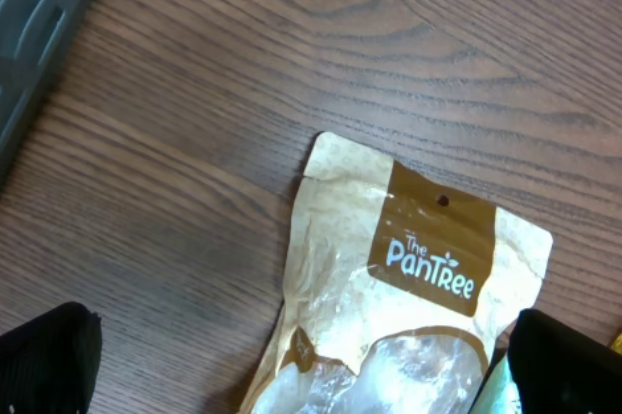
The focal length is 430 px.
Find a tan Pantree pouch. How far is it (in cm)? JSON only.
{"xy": [417, 262], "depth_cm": 21.4}
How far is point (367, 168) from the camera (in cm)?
23.0
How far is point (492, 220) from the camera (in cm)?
24.2
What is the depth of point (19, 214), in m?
0.225
